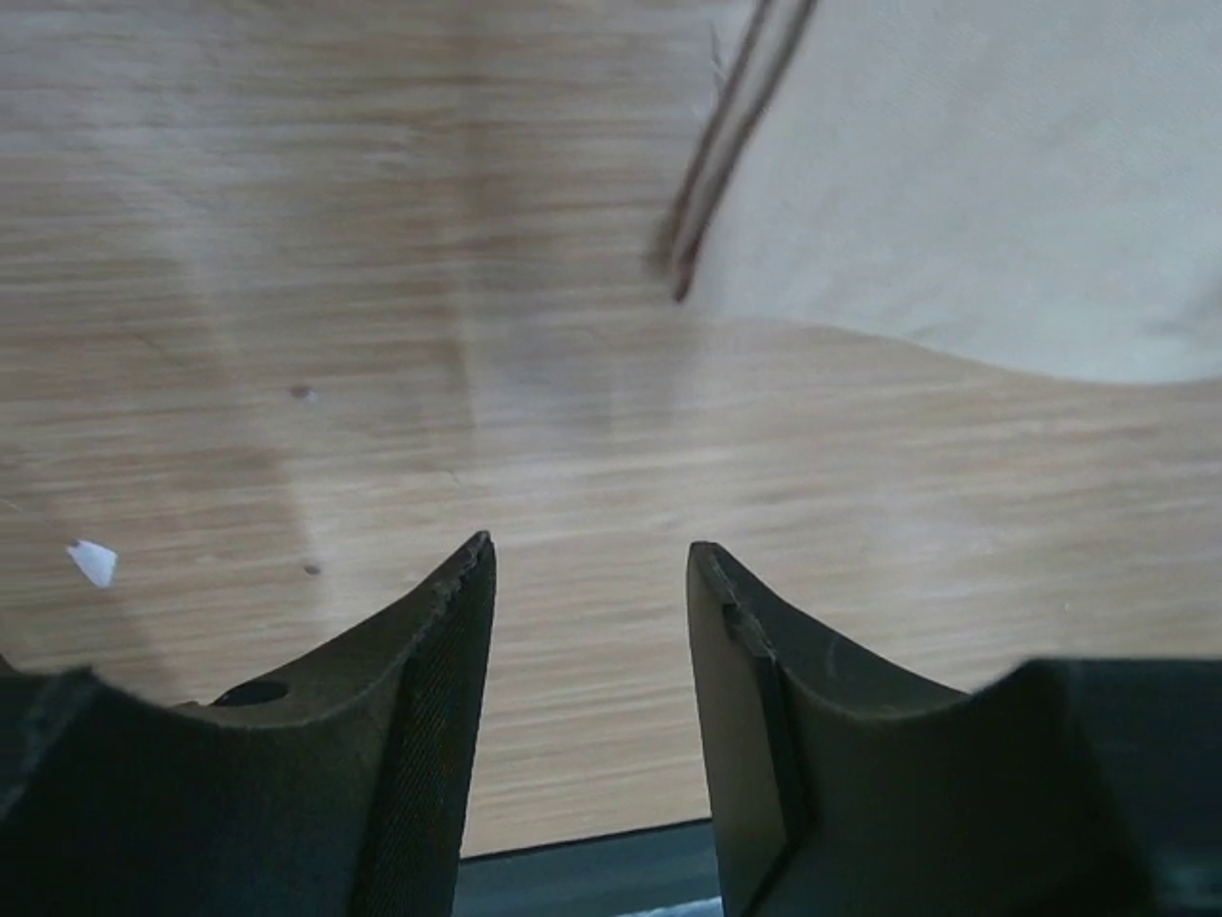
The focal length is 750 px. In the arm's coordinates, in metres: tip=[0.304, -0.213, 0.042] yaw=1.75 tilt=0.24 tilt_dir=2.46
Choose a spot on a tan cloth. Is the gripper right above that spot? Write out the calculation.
Tan cloth: pixel (974, 180)
Going straight down, the gripper lands at: (572, 452)
Offset right in the image: about 0.078 m
Offset up in the image: about 0.060 m
Image right, in the arm's axes = (cos(yaw), sin(yaw)) = (cos(1.75), sin(1.75)) = (-0.178, 0.984)
Image up, in the arm's axes = (-sin(yaw), cos(yaw)) = (-0.984, -0.178)
Move = offset right * image right + offset up * image up = 0.078 * (-0.178, 0.984) + 0.060 * (-0.984, -0.178) = (-0.073, 0.066) m
Goal = tip + move = (0.304, -0.213) + (-0.073, 0.066) = (0.231, -0.147) m
Length of the move = sqrt((-0.073)^2 + 0.066^2) = 0.098 m
Lined up (within 0.02 m)? 0.098 >= 0.02, so no
